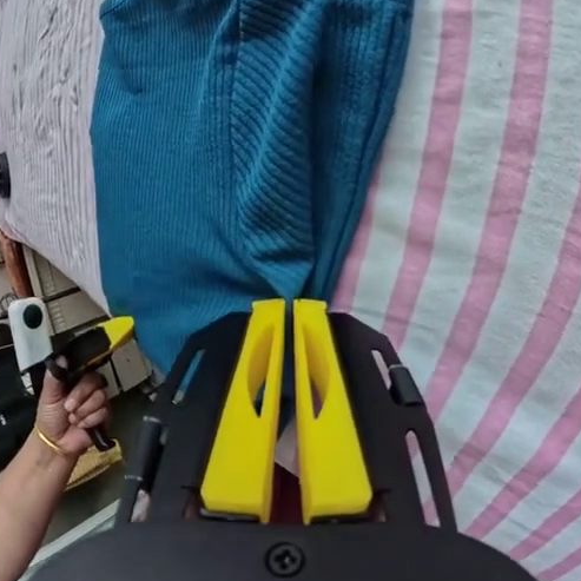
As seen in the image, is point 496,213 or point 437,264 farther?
point 437,264

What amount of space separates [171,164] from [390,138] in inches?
5.52

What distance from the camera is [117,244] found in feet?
0.865

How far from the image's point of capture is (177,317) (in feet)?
0.781

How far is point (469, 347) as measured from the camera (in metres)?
0.140

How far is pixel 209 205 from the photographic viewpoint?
0.625 feet

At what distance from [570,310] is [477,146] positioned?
0.251ft

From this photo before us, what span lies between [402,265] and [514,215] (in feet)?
0.186

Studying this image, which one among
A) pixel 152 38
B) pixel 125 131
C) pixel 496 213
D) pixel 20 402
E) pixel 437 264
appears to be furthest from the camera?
pixel 20 402

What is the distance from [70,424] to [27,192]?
0.672 meters

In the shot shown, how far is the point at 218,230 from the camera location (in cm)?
19.1

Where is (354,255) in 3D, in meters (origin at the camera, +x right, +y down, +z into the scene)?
(0.033, -0.018, 0.169)

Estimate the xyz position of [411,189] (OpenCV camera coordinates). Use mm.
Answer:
(55, -46, 141)

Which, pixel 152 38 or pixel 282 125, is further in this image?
pixel 152 38

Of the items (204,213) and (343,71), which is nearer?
(343,71)

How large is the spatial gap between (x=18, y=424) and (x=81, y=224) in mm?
902

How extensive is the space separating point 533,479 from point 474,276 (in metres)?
0.112

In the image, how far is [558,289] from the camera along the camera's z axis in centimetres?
10.8

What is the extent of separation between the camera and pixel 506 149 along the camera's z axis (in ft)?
0.354

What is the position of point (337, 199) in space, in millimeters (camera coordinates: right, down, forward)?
(22, -43, 153)

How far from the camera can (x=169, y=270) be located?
0.750 ft

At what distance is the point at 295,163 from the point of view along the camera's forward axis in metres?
0.141

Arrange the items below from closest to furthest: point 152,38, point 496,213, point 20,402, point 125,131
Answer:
point 496,213 < point 152,38 < point 125,131 < point 20,402
